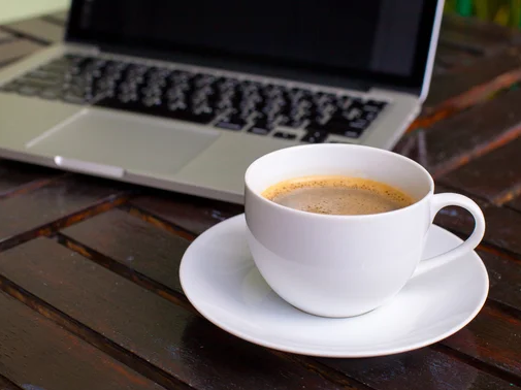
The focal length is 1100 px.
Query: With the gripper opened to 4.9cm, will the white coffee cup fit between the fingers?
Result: No
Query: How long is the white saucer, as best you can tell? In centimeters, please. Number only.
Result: 14.4
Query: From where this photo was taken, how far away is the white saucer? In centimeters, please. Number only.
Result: 52.2
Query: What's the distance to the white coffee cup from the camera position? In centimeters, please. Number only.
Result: 51.4
